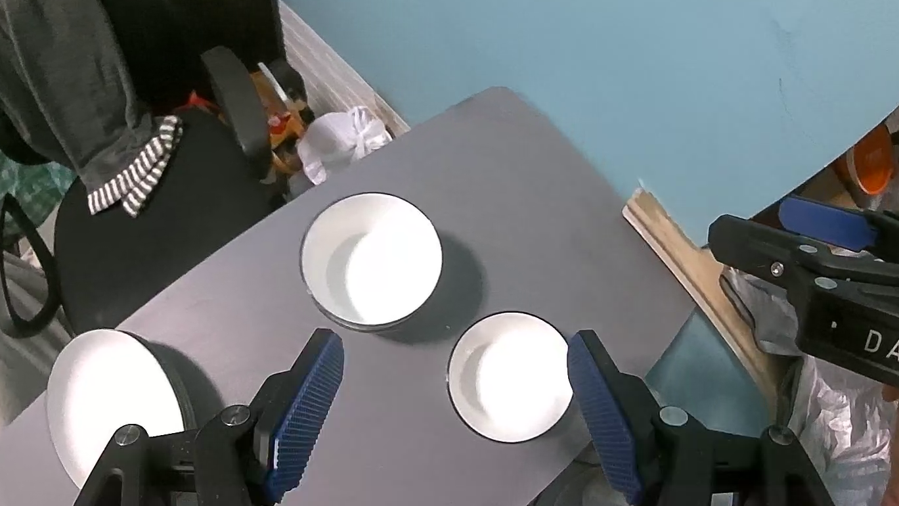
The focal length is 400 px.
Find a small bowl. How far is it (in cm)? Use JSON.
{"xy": [369, 250], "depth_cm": 37.0}
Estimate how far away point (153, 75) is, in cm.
55.1
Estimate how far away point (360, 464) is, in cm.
30.2
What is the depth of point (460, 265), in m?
0.393
